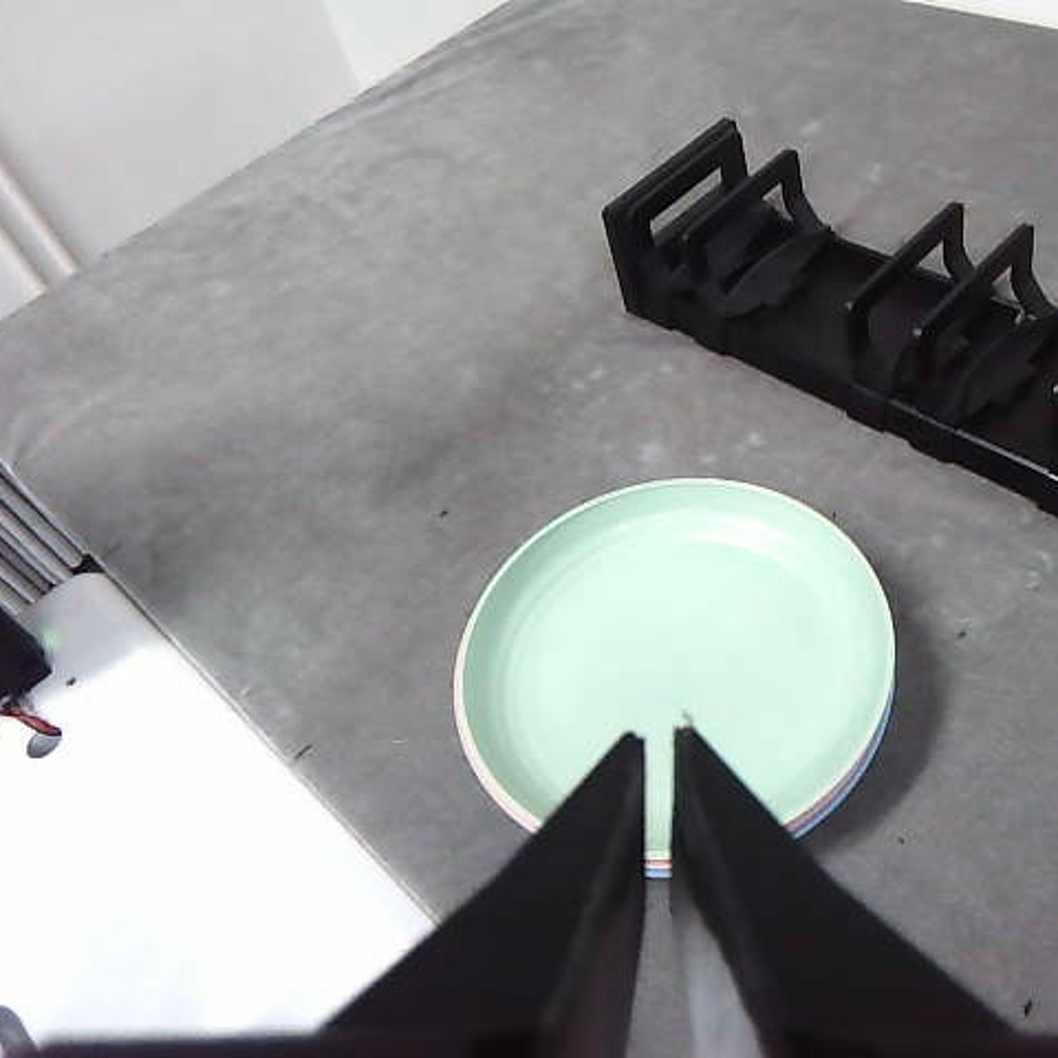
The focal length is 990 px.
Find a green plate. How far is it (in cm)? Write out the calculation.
Pixel: (708, 605)
Opposite edges: (462, 733), (887, 609)
Size in pixels = √((887 − 462)² + (733 − 609)²) = 443 px
Real size ≈ 20.1 cm
Distance from the camera = focal length × real size / size in pixels = 990 × 20.1 / 443 = 44.9 cm
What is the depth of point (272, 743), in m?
0.507
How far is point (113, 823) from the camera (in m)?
0.494
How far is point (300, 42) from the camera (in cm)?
157.8
